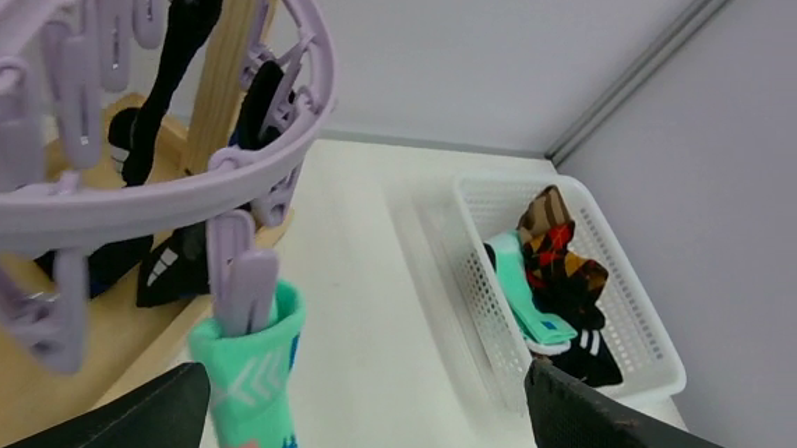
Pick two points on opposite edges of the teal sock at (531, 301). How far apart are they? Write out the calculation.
Actual size ≈ 16.6 cm
Edge pixels: (493, 239), (557, 344)
Size in the image = √((557 − 493)² + (344 − 239)²) = 123 px
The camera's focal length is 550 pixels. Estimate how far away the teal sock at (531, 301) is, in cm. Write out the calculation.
Distance = focal length × actual size ÷ size in the image = 550 × 16.6 ÷ 123 = 74.2 cm
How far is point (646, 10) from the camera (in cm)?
78.7
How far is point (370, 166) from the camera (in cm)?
81.2
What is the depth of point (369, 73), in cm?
74.8
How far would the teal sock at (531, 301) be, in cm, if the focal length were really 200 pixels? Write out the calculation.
Distance = focal length × actual size ÷ size in the image = 200 × 16.6 ÷ 123 = 27.0 cm
